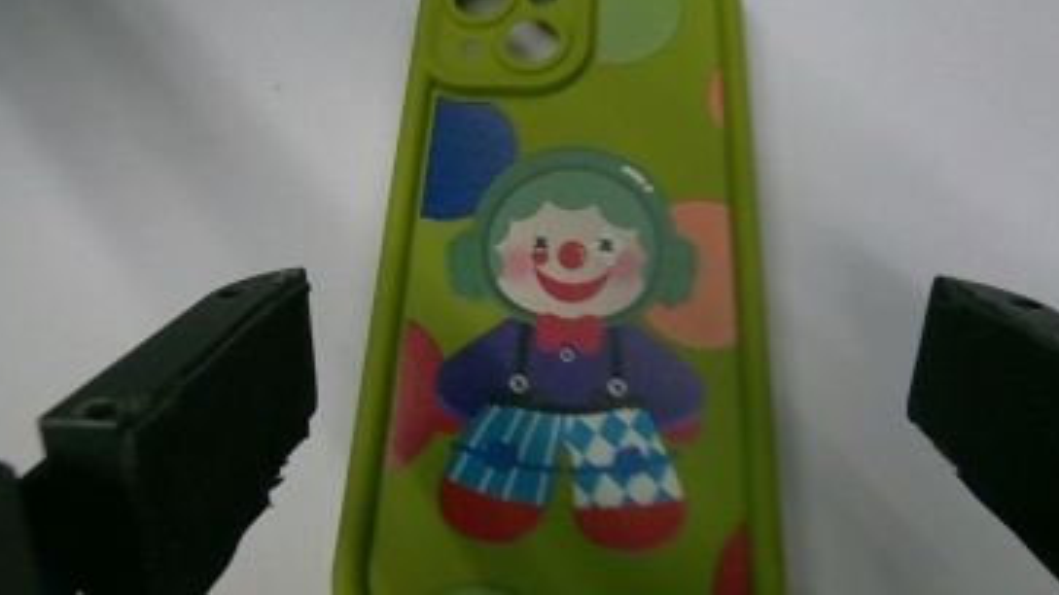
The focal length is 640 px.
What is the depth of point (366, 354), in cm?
12.0
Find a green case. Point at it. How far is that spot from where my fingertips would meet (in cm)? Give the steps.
Where the fingertips would meet: at (598, 282), depth ≈ 11.2 cm
Green case: at (564, 456), depth ≈ 11.1 cm
Forward = object depth - fingertip depth = 11.1 - 11.2 = -0.1 cm
Right of the fingertips ≈ -0.6 cm
Down from the fingertips ≈ 3.1 cm
Straight-line distance = √(forward² + right² + down²) = √((-0.1)² + (-0.6)² + 3.1²) = 3.2 cm
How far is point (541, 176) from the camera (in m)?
0.132
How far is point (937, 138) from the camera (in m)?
0.143
